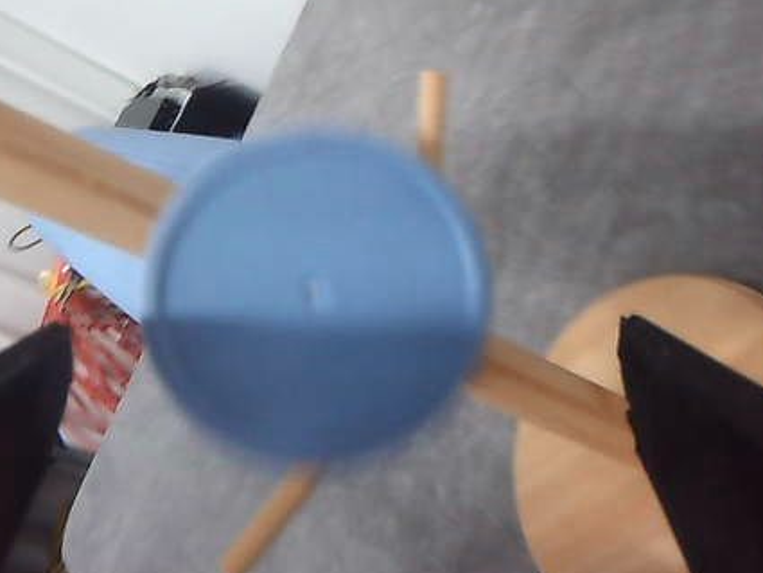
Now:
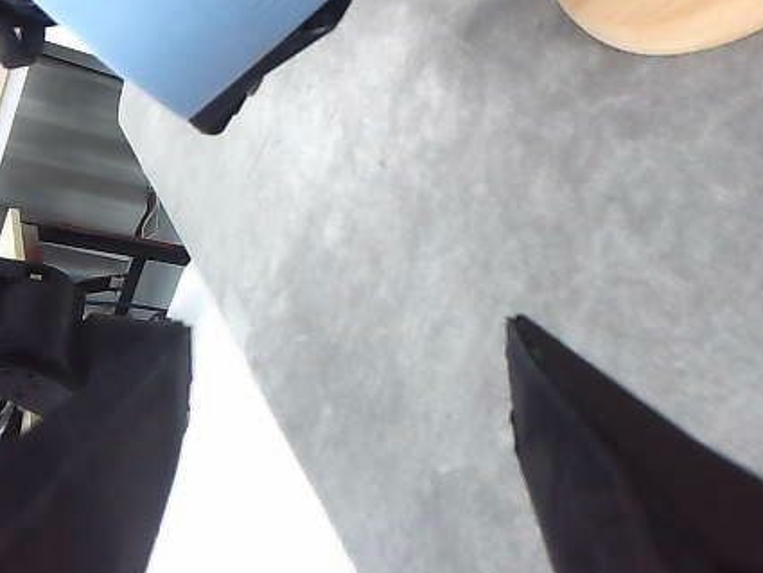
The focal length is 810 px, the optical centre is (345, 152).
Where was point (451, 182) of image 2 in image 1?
out of view
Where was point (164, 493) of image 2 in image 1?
on the gripper
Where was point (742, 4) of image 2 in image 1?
out of view
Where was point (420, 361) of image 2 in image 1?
out of view
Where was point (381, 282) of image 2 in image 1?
out of view
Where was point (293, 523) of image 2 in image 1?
out of view
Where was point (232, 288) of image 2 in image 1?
out of view
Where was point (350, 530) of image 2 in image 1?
out of view
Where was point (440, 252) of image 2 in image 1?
out of view
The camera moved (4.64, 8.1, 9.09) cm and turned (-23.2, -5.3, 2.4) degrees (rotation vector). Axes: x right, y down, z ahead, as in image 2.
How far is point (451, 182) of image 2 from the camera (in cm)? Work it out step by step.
Same point in image 1: out of view, so can't triangulate
Depth by eye ≈ 33.0 cm
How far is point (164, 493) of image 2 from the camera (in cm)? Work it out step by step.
Same point in image 1: it moves with the camera, so can't triangulate
Depth by eye ≈ 10.9 cm
